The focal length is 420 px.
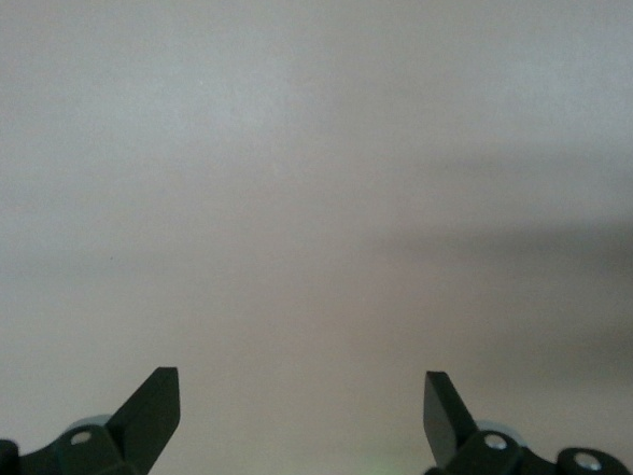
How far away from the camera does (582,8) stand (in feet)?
1.506

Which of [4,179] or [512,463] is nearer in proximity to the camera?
[512,463]

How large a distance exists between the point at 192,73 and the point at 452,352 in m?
0.501

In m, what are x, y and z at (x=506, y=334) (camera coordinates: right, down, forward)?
(0.261, 0.133, 0.562)

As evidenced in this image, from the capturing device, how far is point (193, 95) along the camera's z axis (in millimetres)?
518

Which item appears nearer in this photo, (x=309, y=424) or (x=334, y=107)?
(x=334, y=107)

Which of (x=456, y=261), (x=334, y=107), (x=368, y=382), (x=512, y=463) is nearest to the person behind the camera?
(x=512, y=463)

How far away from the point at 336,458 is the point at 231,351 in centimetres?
23.2

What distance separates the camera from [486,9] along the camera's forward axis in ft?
1.535

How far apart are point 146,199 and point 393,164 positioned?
32.5 centimetres

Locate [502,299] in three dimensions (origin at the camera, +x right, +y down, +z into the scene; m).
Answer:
(0.250, 0.084, 0.551)

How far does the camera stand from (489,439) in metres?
0.107

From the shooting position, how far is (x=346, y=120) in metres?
0.511

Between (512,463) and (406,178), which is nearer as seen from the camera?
(512,463)

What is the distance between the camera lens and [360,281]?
561mm

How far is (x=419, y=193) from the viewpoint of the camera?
1.724ft

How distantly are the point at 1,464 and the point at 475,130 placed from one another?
0.516 metres

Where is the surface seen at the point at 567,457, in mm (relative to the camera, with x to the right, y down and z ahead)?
(60, 53, 98)

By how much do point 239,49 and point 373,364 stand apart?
45.0 cm

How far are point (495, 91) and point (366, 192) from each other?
195 millimetres

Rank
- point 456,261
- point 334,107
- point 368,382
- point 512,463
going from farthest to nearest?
point 368,382 > point 456,261 > point 334,107 > point 512,463

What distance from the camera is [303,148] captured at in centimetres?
52.3

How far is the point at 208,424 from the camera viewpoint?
2.089ft
